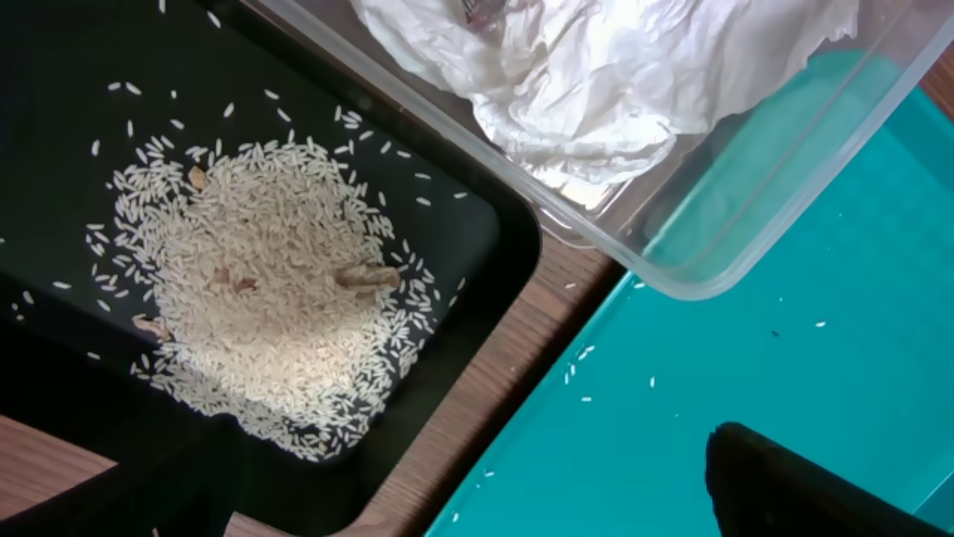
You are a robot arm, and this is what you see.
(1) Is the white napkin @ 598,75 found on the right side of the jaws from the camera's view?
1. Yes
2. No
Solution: 1
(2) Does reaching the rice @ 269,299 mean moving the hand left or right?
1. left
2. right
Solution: 1
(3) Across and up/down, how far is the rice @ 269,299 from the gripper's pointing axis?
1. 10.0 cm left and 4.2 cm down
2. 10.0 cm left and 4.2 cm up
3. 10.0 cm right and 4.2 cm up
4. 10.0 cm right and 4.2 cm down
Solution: 1
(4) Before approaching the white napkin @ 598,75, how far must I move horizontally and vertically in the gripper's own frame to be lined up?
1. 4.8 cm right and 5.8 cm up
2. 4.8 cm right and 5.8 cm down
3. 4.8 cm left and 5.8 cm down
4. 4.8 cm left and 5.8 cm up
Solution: 1
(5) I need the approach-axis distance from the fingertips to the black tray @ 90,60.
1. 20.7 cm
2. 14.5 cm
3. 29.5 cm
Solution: 2
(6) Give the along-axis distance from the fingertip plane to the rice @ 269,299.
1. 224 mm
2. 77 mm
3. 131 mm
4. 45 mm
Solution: 3
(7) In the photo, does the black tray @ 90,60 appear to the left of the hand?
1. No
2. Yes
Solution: 2
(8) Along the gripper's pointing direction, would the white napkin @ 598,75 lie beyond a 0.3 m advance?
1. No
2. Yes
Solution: 1
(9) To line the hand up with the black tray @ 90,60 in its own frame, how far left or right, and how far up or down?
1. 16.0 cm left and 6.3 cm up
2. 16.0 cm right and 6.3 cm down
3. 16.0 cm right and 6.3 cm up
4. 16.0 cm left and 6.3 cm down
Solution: 1
